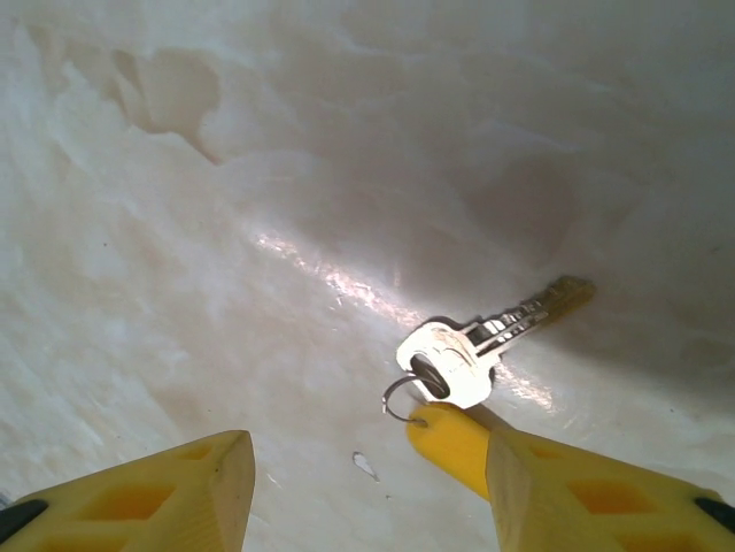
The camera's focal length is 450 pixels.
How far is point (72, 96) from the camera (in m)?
0.145
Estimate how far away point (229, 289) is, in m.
0.146
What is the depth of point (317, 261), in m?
0.129
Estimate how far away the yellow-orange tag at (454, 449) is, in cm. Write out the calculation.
Physical size ≈ 1.7 cm
Opposite edges: (441, 468), (474, 421)
Size in the image = √((474 − 441)² + (468 − 421)²) = 57 px
Depth = focal length × physical size / size in the image = 450 × 1.7 / 57 = 13.4 cm
